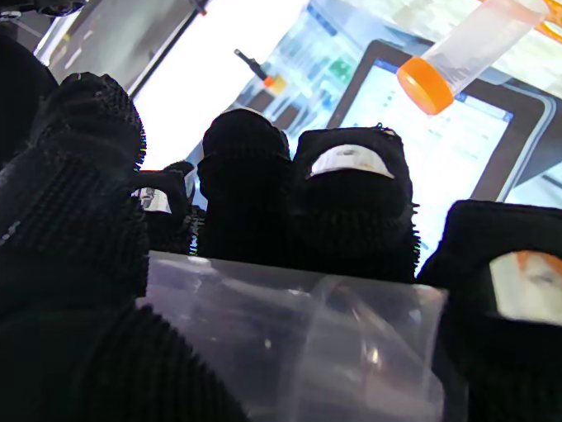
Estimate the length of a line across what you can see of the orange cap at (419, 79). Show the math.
Real size ≈ 3.4 cm
Edge pixels: (404, 62), (445, 108)
Apparent size = √((445 - 404)² + (108 - 62)²) = 62 px
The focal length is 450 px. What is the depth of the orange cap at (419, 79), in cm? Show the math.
Distance from the camera = focal length × real size / apparent size = 450 × 3.4 / 62 = 24.7 cm
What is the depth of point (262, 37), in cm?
114.4
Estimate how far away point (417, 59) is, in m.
0.25
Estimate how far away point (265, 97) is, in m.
1.09
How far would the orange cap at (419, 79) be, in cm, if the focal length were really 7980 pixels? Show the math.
Distance from the camera = focal length × real size / apparent size = 7980 × 3.4 / 62 = 437.6 cm
